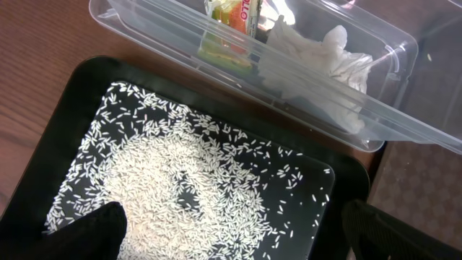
* **claw tip to the white tissue distance:** 176 millimetres.
* **EE vertical move in image to aim at the black tray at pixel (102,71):** Up.
* **forward reach from the gripper tips to the black tray:** 141 millimetres.
* **required lateral move for the black tray:** Left.
